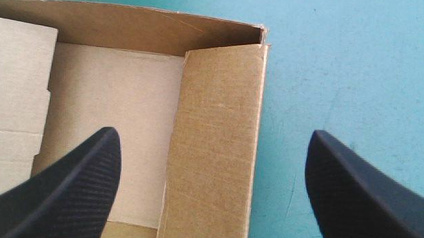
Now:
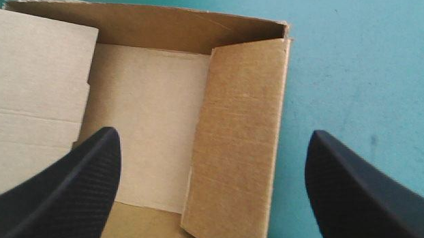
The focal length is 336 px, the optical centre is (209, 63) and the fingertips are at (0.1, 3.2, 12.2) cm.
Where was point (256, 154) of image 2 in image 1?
[233, 170]
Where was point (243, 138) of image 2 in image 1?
[219, 152]
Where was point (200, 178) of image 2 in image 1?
[174, 193]
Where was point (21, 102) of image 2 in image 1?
out of view
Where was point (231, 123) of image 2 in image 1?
[207, 135]
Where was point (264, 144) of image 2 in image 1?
[242, 160]
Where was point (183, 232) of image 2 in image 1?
out of view
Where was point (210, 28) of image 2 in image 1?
[182, 30]
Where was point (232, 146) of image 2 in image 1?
[208, 160]
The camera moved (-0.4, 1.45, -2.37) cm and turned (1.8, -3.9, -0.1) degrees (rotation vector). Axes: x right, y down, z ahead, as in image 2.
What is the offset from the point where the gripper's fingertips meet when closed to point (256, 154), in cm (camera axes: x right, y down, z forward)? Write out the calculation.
Match in image 1: (233, 170)
Lens distortion: small
Without the rotation = (233, 170) rotated by (-1.8, 3.9, 0.1) degrees = (256, 183)
Disparity in y = 183 - 154 = 29 px
Pixels from centre = 183 - 63 = 120 px
Depth = (focal length * move down - pixels from centre * move ahead) / disparity = (336 * 1.45 - 120 * (-2.37)) / 29 = (487.2 - (-284.4)) / 29 = 771.6 / 29 = 26.6 cm
Right of the camera = (x - centre x) * depth / focal length = (256 - 209) * 26.6 / 336 = 3.7 cm
Down from the camera = (y - centre y) * depth / focal length = (154 - 63) * 26.6 / 336 = 7.2 cm
Offset = (right, down, depth) - fingertips = (3.7, 7.2, 26.6) - (0.1, 3.2, 12.2) = (3.6, 4.0, 14.4) cm
Would closing now pinch that exact spot? no
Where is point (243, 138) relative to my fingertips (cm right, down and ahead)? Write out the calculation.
Match in image 1: (219, 152)
Lens distortion: small
Without the rotation = (219, 152) rotated by (-1.8, 3.9, 0.1) degrees = (242, 164)
Disparity in y = 164 - 138 = 26 px
Pixels from centre = 164 - 63 = 101 px
Depth = (focal length * move down - pixels from centre * move ahead) / disparity = (336 * 1.45 - 101 * (-2.37)) / 26 = (487.2 - (-239.37)) / 26 = 726.57 / 26 = 27.9 cm
Right of the camera = (x - centre x) * depth / focal length = (243 - 209) * 27.9 / 336 = 2.8 cm
Down from the camera = (y - centre y) * depth / focal length = (138 - 63) * 27.9 / 336 = 6.2 cm
Offset = (right, down, depth) - fingertips = (2.8, 6.2, 27.9) - (0.1, 3.2, 12.2) = (2.7, 3.0, 15.7) cm
Would closing now pinch that exact spot? no
